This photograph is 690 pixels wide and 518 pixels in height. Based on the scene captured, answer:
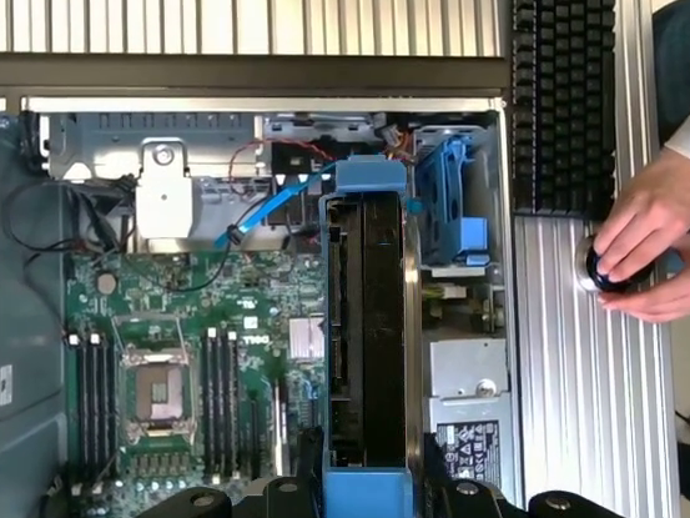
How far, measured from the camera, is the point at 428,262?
19.47 inches

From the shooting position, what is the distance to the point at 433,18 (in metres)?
0.578

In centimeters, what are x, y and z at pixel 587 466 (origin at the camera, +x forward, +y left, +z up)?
(58.0, -28.4, -24.3)

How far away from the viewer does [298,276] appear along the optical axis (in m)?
0.522

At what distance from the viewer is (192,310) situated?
50.6 centimetres

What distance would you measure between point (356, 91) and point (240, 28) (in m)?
0.246

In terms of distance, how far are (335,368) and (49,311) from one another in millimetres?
434

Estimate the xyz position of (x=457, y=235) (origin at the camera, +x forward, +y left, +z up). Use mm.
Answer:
(414, -93, 20)

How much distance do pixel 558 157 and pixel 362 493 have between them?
0.527 meters

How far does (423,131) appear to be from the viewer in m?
0.421

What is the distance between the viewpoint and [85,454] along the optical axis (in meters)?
0.482

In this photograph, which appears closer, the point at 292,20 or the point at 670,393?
the point at 292,20

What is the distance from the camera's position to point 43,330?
43.8 centimetres

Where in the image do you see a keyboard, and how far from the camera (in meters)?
[564, 83], 0.559 meters

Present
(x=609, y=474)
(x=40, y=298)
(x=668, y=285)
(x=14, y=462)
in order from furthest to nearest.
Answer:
(x=609, y=474) → (x=668, y=285) → (x=40, y=298) → (x=14, y=462)

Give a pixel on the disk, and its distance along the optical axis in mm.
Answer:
(364,332), 117 mm

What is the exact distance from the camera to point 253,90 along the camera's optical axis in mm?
377

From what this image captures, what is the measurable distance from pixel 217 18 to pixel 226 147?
206mm

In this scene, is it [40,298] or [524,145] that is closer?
[40,298]
